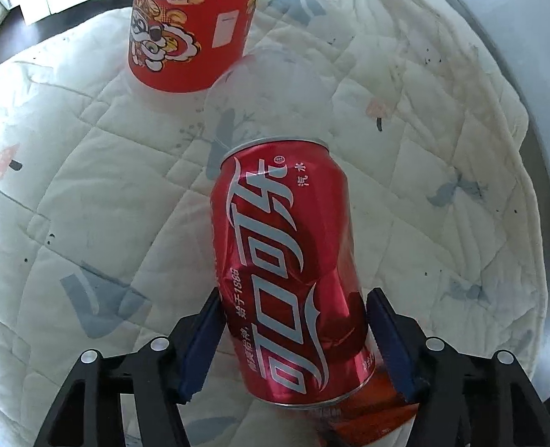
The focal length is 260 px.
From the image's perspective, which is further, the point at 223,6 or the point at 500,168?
the point at 500,168

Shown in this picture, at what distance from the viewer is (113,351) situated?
110mm

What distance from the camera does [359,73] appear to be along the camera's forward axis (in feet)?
0.623

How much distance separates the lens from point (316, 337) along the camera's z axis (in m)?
0.096

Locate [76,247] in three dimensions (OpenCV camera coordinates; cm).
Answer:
(-10.9, 1.3, 11.2)

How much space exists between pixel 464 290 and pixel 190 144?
0.273m

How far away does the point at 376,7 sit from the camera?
16.7cm

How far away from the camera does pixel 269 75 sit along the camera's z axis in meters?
0.163

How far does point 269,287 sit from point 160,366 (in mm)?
51

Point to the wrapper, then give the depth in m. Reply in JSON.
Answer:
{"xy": [372, 413], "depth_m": 0.113}

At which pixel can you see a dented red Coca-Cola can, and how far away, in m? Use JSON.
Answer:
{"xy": [291, 274], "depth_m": 0.097}

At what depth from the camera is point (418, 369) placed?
63 millimetres

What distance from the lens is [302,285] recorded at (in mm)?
97

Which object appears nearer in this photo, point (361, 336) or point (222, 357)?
point (361, 336)

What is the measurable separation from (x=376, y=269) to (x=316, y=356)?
0.101 meters

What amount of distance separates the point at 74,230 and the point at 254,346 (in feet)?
0.371

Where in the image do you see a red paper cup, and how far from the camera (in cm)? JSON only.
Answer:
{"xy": [186, 24], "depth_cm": 8.7}

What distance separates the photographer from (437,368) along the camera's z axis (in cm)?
6.0

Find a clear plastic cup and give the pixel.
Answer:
(270,92)

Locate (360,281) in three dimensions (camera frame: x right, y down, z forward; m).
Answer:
(0.058, 0.040, 0.170)

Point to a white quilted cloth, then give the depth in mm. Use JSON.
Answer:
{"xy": [84, 206], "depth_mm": 116}

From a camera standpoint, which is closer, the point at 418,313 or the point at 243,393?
the point at 243,393
